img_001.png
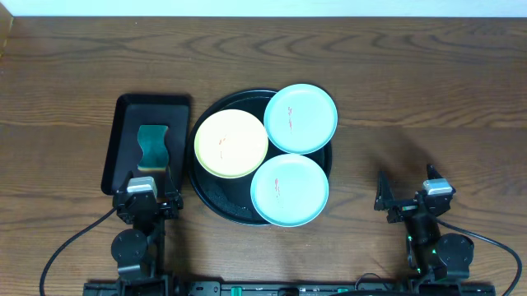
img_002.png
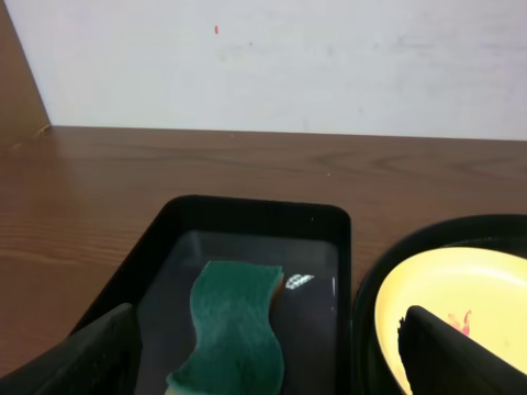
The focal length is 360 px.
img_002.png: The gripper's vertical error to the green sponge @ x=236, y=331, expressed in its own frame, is 12.2 cm down.
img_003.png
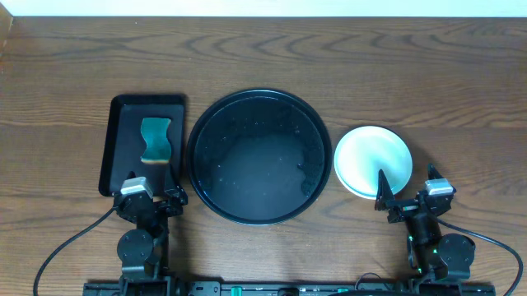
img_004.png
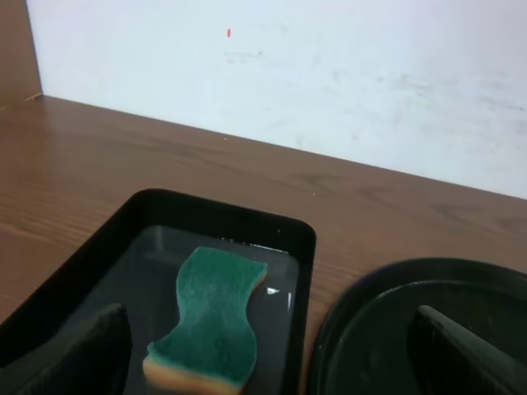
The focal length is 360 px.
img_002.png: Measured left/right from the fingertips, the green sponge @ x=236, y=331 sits 2.3 cm left.
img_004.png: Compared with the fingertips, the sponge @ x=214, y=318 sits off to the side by 4.0 cm left.
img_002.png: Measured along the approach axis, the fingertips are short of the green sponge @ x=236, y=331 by 11.3 cm.
